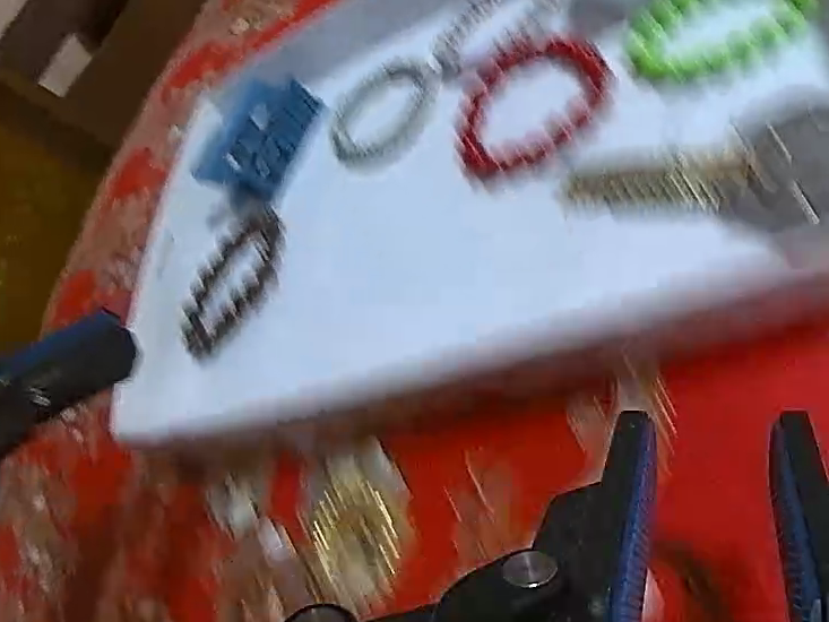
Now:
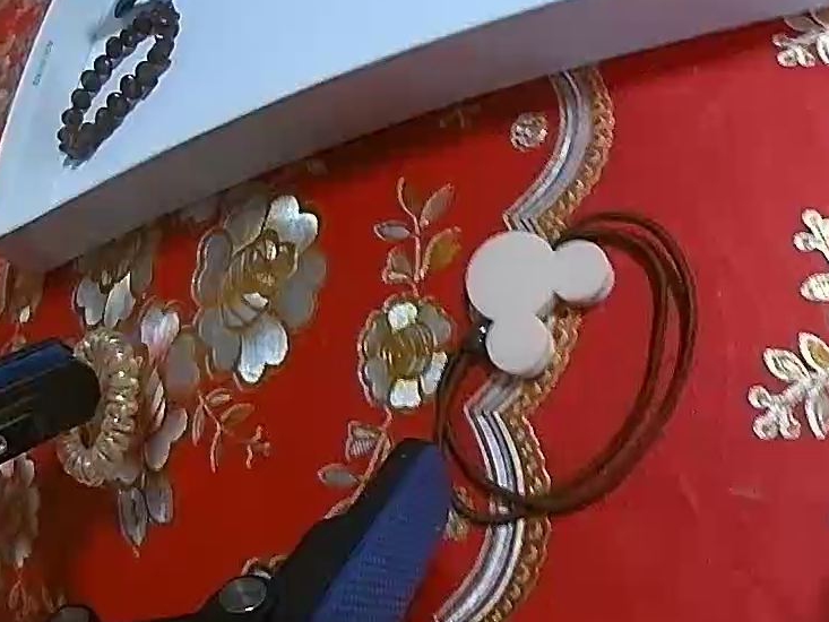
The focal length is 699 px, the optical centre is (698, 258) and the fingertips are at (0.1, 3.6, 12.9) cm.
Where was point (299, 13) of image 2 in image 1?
[386, 251]
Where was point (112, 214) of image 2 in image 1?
[228, 436]
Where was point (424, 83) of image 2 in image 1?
[492, 367]
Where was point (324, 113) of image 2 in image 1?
[396, 393]
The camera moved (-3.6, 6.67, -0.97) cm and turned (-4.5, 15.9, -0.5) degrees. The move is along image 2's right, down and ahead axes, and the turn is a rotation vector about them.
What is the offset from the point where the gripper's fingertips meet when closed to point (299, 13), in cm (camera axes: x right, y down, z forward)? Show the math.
Match in image 1: (386, 251)
Lens distortion: too large to triangulate
Depth by eye ~ 21.6 cm
Right of the camera ~ -14.8 cm
Down from the camera ~ -9.1 cm
Offset = (right, down, depth) - fingertips = (-14.8, -9.1, 21.6) - (0.1, 3.6, 12.9) = (-14.9, -12.7, 8.7) cm
Is that point where the fingertips would close? no
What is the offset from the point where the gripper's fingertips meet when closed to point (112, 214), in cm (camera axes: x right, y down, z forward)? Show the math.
Match in image 1: (228, 436)
Lens distortion: too large to triangulate
Depth by eye ~ 17.2 cm
Right of the camera ~ -19.6 cm
Down from the camera ~ -1.5 cm
Offset = (right, down, depth) - fingertips = (-19.6, -1.5, 17.2) - (0.1, 3.6, 12.9) = (-19.7, -5.1, 4.3) cm
Is that point where the fingertips would close? no
